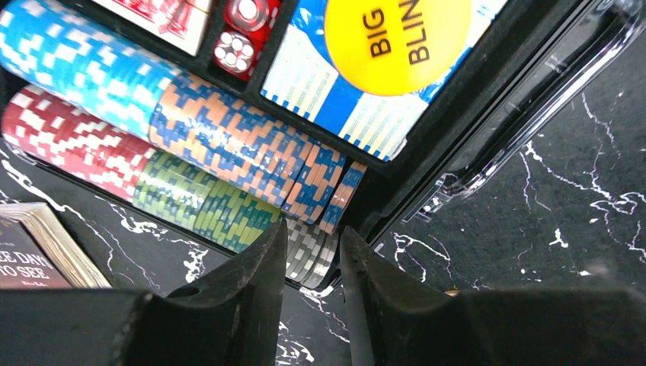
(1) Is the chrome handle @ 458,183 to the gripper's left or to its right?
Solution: right
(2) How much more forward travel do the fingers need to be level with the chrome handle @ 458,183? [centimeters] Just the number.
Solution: 3.0
